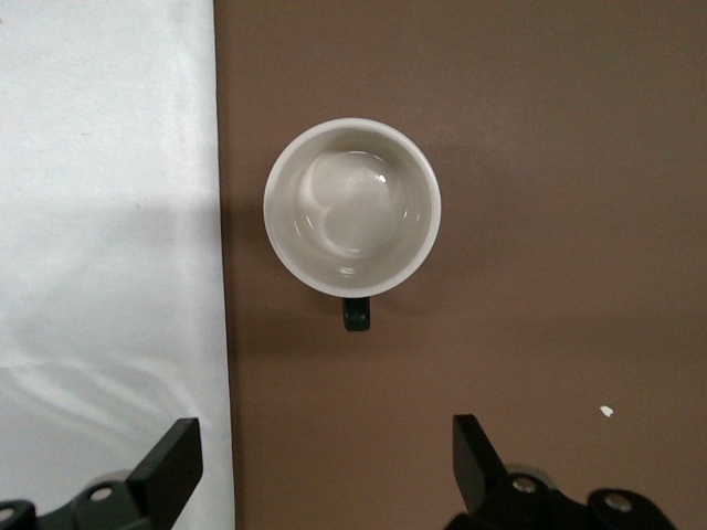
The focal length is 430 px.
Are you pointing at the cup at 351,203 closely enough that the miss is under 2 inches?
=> nope
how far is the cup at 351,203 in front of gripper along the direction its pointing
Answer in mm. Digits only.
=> 156
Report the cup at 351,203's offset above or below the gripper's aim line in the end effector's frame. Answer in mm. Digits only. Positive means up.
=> 88
